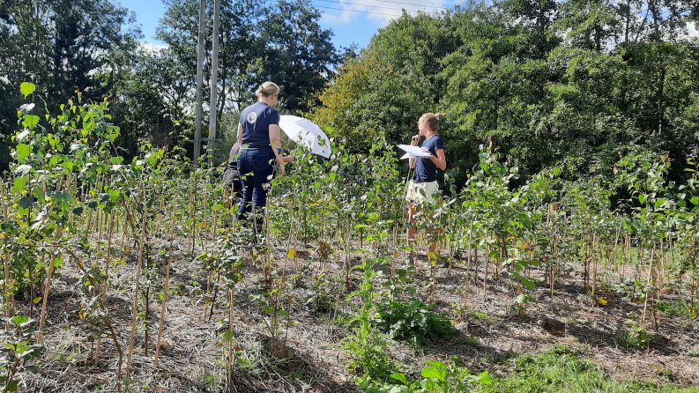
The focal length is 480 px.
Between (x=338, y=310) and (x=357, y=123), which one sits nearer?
(x=338, y=310)

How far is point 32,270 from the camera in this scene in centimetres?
270

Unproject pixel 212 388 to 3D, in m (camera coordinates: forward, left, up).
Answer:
(2.45, 0.67, -0.94)

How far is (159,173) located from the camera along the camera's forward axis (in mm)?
4161

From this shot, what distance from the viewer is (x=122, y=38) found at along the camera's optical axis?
2574 cm

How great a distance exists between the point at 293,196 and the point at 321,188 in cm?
31

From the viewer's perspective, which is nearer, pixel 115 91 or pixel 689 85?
pixel 689 85

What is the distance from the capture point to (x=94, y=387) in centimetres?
231

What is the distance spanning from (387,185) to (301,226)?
1.35 meters

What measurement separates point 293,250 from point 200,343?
1466mm

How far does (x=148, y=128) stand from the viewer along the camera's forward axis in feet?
83.4

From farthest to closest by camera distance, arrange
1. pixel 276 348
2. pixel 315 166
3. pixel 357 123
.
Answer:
pixel 357 123
pixel 315 166
pixel 276 348

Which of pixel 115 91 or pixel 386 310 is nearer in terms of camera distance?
pixel 386 310

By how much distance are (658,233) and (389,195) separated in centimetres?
231

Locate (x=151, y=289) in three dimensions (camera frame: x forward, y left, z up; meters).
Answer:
(2.56, 1.02, -0.48)

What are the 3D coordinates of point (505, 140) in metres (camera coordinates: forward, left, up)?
(15.43, -5.04, 1.81)

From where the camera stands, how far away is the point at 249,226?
14.3ft

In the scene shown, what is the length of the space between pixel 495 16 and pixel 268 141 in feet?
50.8

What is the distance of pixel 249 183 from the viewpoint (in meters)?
4.82

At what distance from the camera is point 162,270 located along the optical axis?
3636 millimetres

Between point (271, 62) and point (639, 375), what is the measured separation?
26017 millimetres

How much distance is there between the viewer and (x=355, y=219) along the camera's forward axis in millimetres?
3880

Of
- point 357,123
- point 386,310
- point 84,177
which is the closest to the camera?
point 84,177
